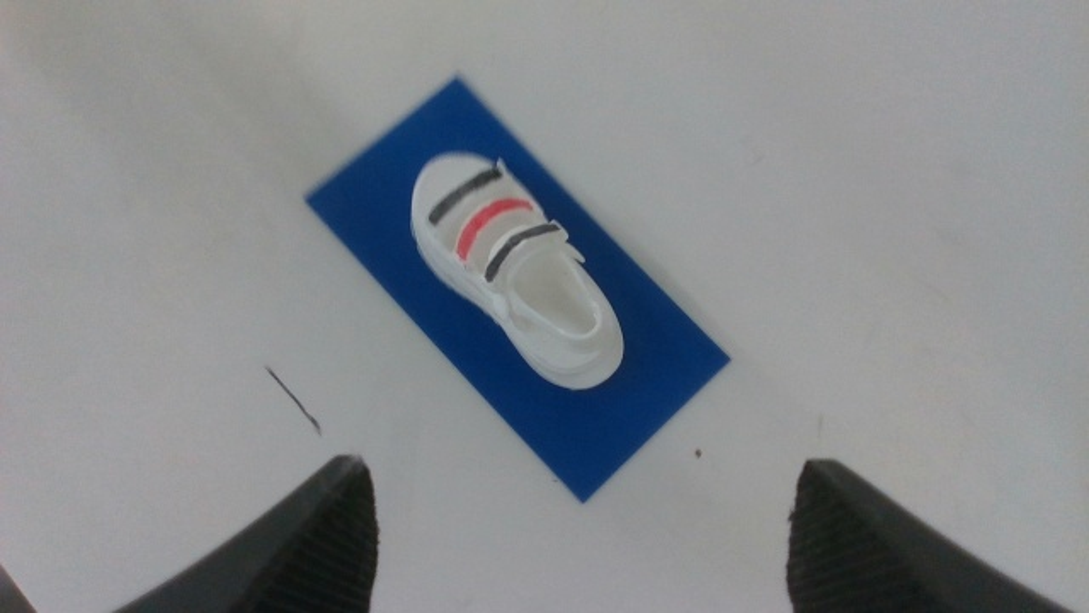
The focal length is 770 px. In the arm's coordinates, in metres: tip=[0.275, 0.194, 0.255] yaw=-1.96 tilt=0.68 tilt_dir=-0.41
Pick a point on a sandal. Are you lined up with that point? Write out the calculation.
Sandal: at (519, 274)
Spot straight below the gripper: (550, 549)
Error right in the picture ≈ -0.015 m
Error up in the picture ≈ 0.112 m
Picture right, in the arm's axes = (cos(yaw), sin(yaw)) = (cos(-1.96), sin(-1.96)) = (-0.379, -0.925)
Picture up, in the arm's axes = (-sin(yaw), cos(yaw)) = (0.925, -0.379)
Move = error right × picture right + error up × picture up = -0.015 × (-0.379, -0.925) + 0.112 × (0.925, -0.379) = (0.109, -0.029) m
New position = tip + move = (0.275, 0.194) + (0.109, -0.029) = (0.384, 0.165) m
Distance to move = √(0.109² + (-0.029)²) = 0.113 m
Lined up (within 0.02 m)? 0.113 ≥ 0.02, so no
